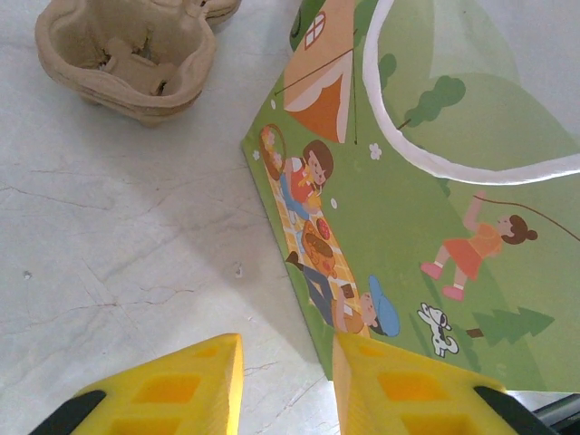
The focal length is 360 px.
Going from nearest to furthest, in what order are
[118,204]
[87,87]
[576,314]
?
[576,314], [87,87], [118,204]

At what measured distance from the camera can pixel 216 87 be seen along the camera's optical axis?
0.325 m

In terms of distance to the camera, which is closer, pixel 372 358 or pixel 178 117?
pixel 372 358

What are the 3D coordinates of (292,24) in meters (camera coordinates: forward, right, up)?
(0.396, 0.008, 0.218)

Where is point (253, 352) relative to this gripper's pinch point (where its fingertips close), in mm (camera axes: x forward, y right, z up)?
(165, -24, -62)

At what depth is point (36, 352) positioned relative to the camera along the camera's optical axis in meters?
0.208

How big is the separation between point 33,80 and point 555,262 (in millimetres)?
334

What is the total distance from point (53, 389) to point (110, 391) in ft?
0.618

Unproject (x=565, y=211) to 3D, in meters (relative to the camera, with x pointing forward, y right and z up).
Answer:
(0.111, 0.088, 0.002)

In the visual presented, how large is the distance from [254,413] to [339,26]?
0.247 meters

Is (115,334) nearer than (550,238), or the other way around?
(550,238)

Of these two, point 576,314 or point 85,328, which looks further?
point 85,328

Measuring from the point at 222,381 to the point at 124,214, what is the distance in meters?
0.217

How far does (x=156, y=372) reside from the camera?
2.77 inches

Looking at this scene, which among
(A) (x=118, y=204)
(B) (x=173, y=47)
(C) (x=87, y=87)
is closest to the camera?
(C) (x=87, y=87)

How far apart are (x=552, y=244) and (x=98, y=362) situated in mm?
242

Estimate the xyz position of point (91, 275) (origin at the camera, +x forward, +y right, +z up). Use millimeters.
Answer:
(233, -127, -38)

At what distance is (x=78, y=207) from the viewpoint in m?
0.245

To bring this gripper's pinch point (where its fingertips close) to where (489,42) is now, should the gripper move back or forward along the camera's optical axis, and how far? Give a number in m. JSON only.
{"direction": "forward", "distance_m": 0.039}

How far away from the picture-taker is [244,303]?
26.7 cm

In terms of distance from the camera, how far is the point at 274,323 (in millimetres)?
271

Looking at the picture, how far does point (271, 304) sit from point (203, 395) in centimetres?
21.6

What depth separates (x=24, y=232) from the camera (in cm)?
22.7

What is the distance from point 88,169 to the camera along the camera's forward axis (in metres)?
0.256

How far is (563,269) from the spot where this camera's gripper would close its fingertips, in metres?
0.093

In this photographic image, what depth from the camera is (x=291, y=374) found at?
26.2 cm

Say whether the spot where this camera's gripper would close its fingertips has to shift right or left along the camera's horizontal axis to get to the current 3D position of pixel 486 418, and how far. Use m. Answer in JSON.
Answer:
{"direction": "right", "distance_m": 0.030}
